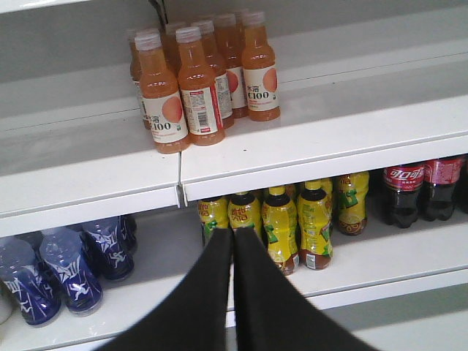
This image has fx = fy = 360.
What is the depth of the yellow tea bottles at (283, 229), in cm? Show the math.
Actual span ≈ 6.1 cm
Endpoints: (265, 231), (296, 229)
Span in the image = √((296 − 265)² + (231 − 229)²) = 31 px
Distance = focal length × actual span / span in the image = 360 × 6.1 / 31 = 70.8 cm
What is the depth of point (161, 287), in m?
0.772
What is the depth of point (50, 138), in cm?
78.4
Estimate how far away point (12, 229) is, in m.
0.541
